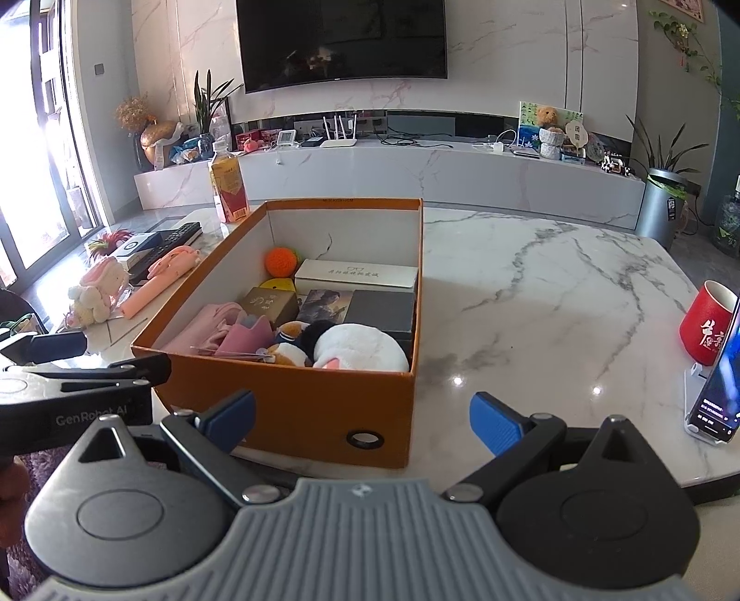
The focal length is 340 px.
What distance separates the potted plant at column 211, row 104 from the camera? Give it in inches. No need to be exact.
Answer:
About 73 inches.
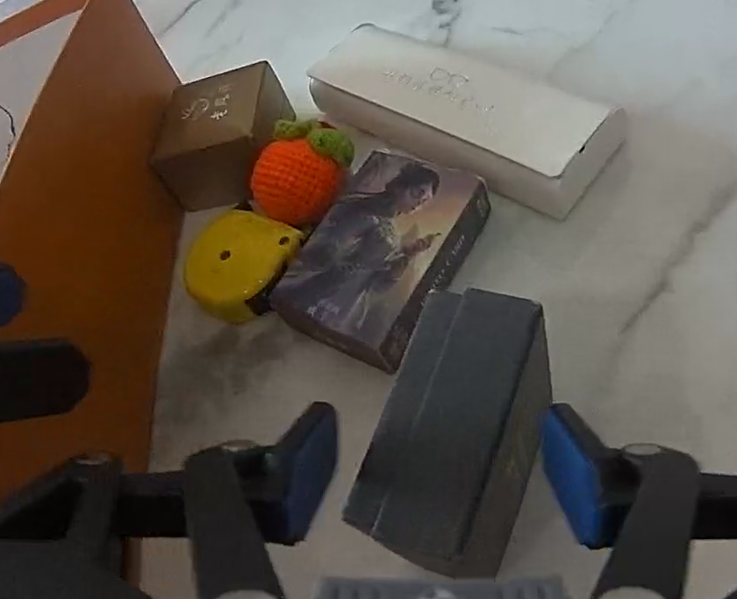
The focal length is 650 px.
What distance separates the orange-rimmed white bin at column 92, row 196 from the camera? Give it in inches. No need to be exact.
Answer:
About 10 inches.
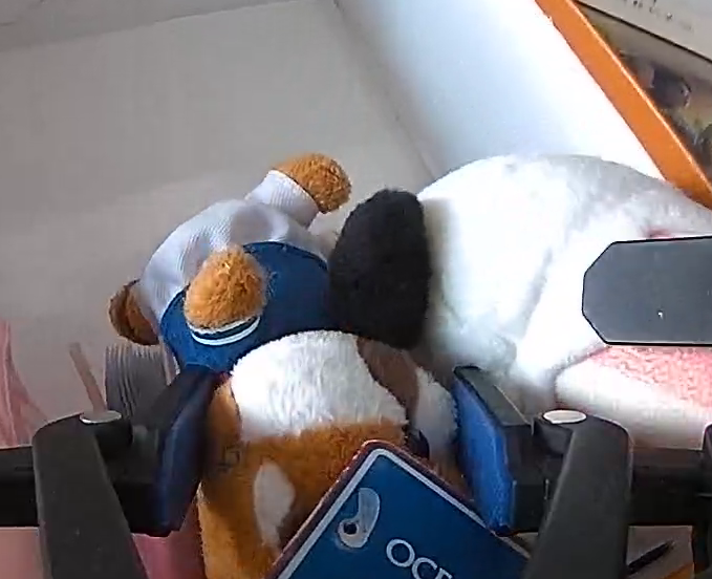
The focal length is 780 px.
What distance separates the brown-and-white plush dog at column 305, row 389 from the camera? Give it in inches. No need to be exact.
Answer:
About 5 inches.
